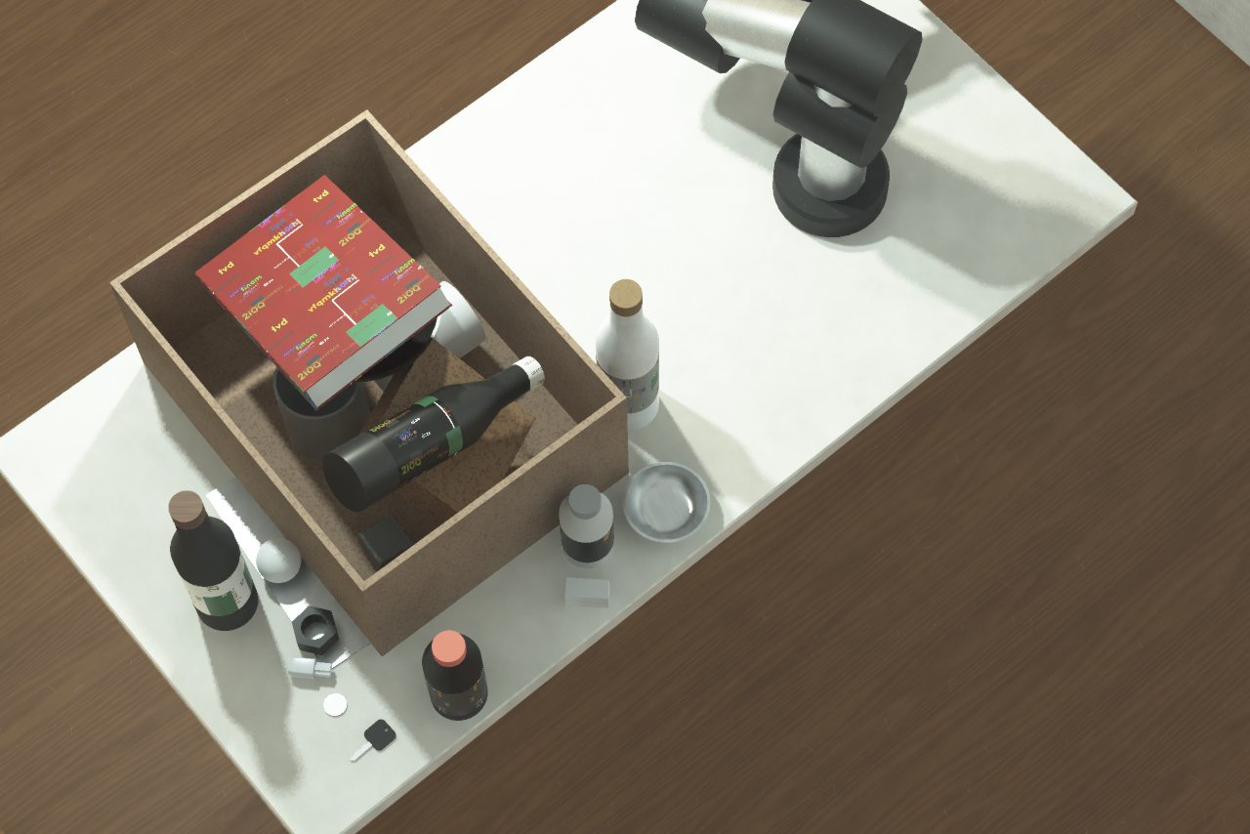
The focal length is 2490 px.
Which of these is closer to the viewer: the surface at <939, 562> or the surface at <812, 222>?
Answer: surface at <812, 222>
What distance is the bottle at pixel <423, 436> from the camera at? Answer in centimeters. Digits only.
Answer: 224
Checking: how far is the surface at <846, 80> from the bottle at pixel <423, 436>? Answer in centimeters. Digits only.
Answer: 52
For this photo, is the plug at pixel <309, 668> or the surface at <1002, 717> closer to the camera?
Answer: plug at pixel <309, 668>
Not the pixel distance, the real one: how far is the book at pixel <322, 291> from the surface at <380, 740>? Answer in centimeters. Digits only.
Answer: 42
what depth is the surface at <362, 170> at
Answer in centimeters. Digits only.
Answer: 248
